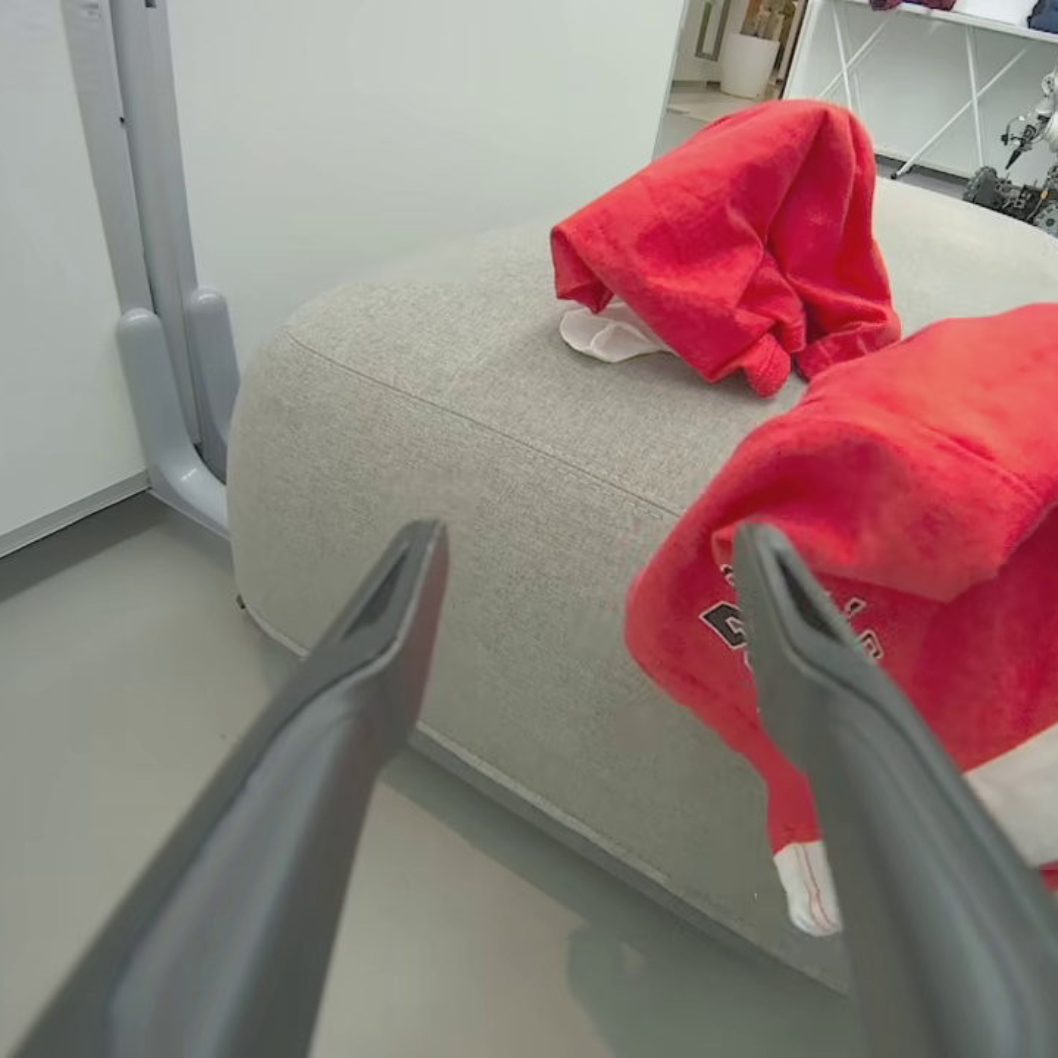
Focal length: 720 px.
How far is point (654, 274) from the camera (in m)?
0.35
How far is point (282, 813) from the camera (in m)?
0.06
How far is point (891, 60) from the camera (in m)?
3.47
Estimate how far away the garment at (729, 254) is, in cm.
35.9
